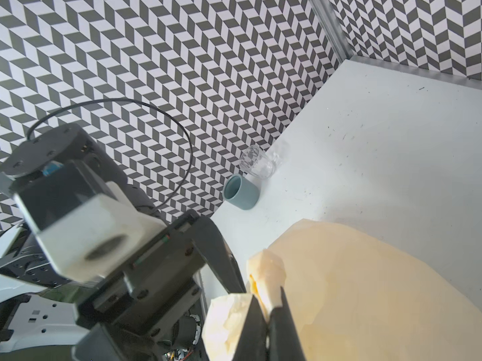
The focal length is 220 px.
Input: What is the length of the small blue-grey cup at its widest or tallest, whichever is longer (millimetres)? Reply in plain English.
Output: It's 102mm long.
